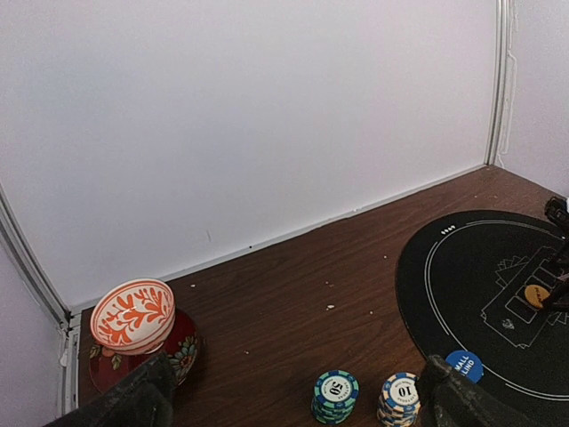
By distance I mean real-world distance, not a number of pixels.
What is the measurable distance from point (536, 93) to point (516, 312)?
68.2 centimetres

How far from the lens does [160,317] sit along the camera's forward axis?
35.5cm

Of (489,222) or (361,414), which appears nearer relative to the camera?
(361,414)

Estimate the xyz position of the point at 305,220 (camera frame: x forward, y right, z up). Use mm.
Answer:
(577, 24, 4)

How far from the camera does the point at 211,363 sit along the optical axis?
323mm

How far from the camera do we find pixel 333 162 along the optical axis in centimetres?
55.0

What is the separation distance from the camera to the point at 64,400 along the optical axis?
10.60 inches

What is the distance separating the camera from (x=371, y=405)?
0.863ft

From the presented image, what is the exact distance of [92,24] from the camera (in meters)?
0.274

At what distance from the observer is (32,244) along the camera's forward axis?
35.0 centimetres

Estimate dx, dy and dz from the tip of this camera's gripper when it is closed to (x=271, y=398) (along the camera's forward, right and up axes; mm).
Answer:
(187, -24, -134)

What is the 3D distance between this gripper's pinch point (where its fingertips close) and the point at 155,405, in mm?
50

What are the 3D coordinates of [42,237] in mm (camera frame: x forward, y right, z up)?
(356, -392, -23)

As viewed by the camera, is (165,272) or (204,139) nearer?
(204,139)

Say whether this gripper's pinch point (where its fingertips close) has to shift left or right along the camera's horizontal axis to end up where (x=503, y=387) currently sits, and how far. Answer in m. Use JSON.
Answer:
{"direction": "right", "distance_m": 0.234}

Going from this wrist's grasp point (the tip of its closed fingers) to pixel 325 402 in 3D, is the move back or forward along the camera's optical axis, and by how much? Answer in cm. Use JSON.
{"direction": "forward", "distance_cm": 13.7}

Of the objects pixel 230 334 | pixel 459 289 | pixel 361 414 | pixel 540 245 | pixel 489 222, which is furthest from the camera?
pixel 489 222

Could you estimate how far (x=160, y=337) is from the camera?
11.77 inches

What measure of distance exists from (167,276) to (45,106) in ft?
1.088

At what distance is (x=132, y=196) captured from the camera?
1.336 ft

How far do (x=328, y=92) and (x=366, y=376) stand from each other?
436mm

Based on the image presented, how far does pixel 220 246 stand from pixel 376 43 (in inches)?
18.72

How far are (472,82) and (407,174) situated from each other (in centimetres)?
34.2

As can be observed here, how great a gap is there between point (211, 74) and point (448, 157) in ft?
2.052

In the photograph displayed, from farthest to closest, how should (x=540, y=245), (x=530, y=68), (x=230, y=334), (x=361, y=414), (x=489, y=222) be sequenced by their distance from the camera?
(x=530, y=68)
(x=489, y=222)
(x=540, y=245)
(x=230, y=334)
(x=361, y=414)

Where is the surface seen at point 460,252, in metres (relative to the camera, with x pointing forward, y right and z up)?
(0.453, 0.285, -0.051)

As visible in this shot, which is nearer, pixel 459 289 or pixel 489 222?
pixel 459 289
